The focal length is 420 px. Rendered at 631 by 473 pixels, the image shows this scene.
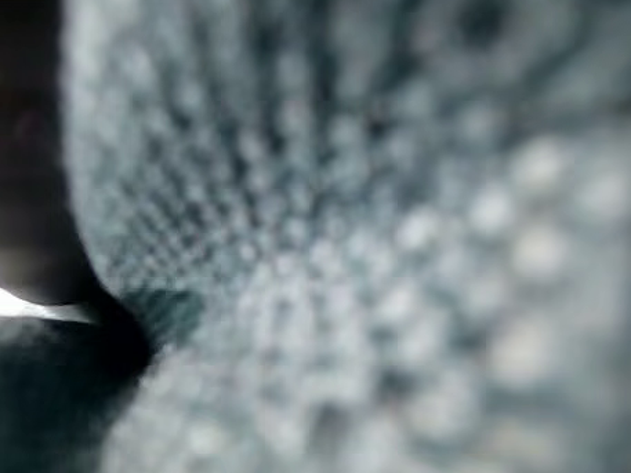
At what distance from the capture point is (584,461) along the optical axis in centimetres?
1.6

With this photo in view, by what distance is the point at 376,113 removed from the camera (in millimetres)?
23

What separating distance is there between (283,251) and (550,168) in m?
0.021

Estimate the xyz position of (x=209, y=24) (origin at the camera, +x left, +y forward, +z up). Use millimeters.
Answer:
(6, 24, 12)

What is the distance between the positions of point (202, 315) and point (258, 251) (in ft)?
0.045

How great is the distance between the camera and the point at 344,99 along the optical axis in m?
0.024

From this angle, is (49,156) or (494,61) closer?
(494,61)

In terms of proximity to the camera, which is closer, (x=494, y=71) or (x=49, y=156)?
(x=494, y=71)

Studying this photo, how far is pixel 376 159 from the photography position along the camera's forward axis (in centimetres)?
2.4

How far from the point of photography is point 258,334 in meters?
0.033

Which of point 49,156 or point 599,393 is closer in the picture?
point 599,393

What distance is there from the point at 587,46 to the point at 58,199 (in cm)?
4.7

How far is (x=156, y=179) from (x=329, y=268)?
0.86 inches

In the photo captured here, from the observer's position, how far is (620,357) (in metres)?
0.017

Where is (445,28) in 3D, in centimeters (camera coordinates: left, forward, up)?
(-0.6, 2.1, 1.0)

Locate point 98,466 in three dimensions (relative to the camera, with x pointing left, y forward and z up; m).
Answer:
(0.018, 0.032, -0.019)

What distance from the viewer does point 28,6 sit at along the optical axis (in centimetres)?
3.3

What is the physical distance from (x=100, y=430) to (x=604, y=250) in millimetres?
47

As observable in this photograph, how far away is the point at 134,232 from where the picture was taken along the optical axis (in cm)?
4.5

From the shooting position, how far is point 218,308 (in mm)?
40
